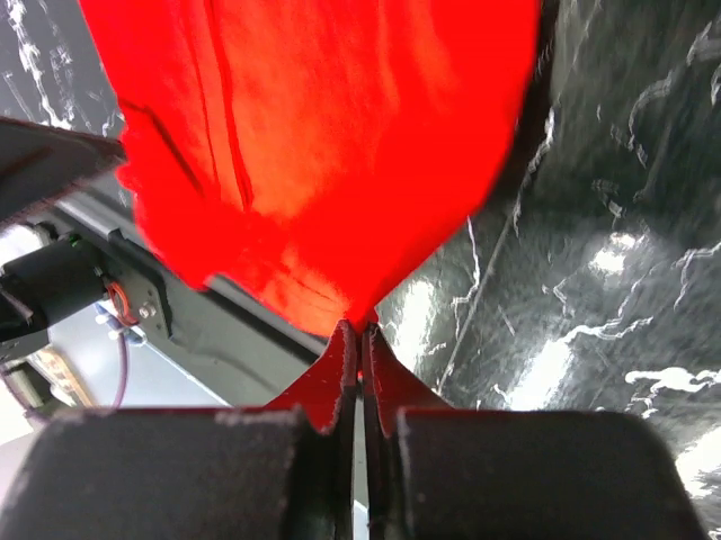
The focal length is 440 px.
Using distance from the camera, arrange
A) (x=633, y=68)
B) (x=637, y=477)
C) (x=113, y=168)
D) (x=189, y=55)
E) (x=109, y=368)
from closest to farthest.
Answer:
1. (x=637, y=477)
2. (x=633, y=68)
3. (x=189, y=55)
4. (x=113, y=168)
5. (x=109, y=368)

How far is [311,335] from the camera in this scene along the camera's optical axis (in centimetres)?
28.2

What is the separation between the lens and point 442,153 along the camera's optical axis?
0.530 ft

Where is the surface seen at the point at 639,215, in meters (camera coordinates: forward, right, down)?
(0.139, 0.087, -0.019)

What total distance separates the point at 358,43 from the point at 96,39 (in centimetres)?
16.2

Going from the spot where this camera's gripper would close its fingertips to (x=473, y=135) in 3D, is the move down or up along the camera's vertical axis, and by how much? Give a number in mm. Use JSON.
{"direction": "up", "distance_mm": 67}

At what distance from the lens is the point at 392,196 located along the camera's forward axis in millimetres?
182

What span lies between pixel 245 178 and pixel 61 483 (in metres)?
0.213

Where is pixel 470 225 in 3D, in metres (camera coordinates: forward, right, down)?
(0.175, 0.042, -0.020)

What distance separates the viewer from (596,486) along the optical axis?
31 mm

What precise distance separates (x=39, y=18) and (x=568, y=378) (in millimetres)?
366

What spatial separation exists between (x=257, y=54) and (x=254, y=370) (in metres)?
0.228

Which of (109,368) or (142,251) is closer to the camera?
(142,251)

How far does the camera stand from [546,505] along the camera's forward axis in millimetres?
30

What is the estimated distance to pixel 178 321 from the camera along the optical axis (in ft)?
1.224

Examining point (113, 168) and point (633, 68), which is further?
point (113, 168)

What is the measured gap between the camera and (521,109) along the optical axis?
143mm

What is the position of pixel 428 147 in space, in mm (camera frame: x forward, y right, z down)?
(164, 24, -47)

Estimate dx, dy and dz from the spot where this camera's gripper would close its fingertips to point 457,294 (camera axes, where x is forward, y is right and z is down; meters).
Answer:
(0.046, 0.043, -0.011)

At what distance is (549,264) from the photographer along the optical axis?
0.538 ft

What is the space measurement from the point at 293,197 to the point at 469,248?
9.0 centimetres

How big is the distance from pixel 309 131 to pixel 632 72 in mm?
121

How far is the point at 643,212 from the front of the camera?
0.137 meters

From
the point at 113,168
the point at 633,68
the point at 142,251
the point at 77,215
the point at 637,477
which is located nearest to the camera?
the point at 637,477

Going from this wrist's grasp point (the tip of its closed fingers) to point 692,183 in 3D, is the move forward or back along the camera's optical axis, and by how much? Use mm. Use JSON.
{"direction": "back", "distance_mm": 22}

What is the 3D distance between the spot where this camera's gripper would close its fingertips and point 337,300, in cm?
7.6

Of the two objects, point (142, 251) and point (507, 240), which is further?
point (142, 251)
